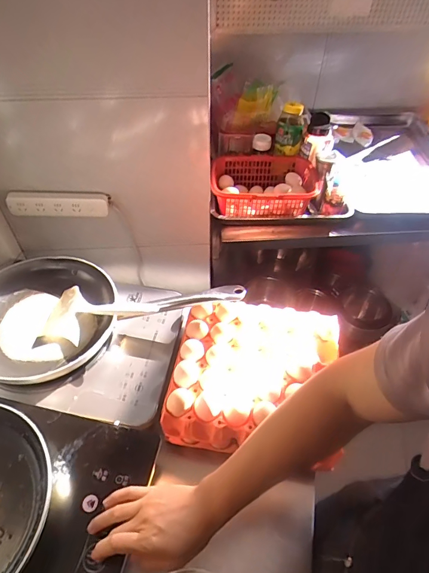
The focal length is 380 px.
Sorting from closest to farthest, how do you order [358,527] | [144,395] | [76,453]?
[358,527], [76,453], [144,395]

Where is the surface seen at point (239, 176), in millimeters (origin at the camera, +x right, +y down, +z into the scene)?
(73, -324, 1105)

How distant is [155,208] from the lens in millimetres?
982

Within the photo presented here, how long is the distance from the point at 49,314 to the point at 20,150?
0.786 metres

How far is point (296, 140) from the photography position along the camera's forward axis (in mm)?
1048

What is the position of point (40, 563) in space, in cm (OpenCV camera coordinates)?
(-26.7, 42.4, 57.7)

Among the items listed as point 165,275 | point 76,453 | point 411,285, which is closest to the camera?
point 76,453

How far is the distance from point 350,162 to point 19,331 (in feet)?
3.811

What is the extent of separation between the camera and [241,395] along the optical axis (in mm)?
642

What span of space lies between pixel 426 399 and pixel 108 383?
52.1cm

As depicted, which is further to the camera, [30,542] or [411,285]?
[411,285]

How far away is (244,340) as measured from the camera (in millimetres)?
711

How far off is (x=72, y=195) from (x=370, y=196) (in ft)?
3.797

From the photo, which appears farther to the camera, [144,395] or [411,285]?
[411,285]

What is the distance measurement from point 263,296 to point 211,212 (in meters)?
0.630

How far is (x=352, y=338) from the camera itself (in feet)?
4.930

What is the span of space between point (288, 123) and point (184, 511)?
97.9 centimetres

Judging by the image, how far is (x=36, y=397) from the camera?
0.660 m

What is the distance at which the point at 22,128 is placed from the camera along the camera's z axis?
118.0 cm

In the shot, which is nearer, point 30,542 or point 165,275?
point 30,542

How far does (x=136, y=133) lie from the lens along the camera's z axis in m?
0.918

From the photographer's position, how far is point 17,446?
559 millimetres

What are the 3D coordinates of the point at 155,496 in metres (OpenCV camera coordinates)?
(-0.076, 0.267, 0.479)
